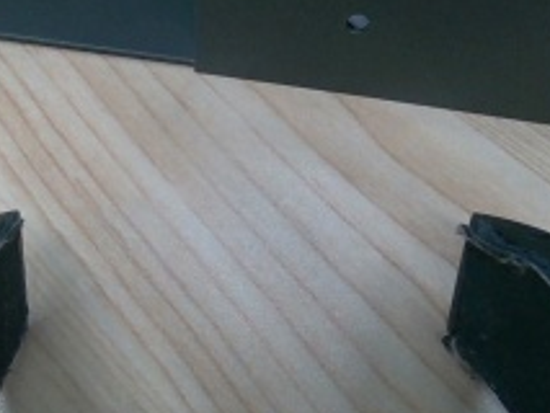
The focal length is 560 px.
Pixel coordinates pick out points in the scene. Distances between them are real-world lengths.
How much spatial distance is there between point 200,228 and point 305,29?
46mm

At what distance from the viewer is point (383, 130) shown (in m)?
0.130

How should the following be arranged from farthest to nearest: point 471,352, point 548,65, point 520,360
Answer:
point 548,65 > point 471,352 > point 520,360

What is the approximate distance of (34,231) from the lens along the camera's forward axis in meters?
0.106

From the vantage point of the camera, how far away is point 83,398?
0.302ft

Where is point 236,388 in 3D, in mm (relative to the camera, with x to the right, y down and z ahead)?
(-7, 32, 97)

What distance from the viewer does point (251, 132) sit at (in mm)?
125

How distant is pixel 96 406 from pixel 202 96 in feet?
0.233

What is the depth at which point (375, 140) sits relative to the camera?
128 mm

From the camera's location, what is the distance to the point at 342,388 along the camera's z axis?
0.328 ft

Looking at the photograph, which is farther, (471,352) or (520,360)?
(471,352)

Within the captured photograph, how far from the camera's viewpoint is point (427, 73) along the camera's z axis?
12.6 cm

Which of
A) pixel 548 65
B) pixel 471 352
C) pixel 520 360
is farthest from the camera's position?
pixel 548 65

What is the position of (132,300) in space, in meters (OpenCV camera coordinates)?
(-0.027, 0.018, 0.102)

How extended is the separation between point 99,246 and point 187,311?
0.072 feet

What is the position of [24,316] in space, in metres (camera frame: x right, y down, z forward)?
(-0.044, 0.019, 0.093)

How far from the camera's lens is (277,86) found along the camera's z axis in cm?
13.2

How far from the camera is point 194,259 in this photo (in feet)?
0.354

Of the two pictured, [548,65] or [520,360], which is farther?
[548,65]

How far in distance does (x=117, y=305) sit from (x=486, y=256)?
0.062 metres

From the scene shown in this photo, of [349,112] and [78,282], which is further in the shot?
[349,112]

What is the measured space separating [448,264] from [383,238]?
0.013 metres

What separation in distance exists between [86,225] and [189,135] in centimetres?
3.0
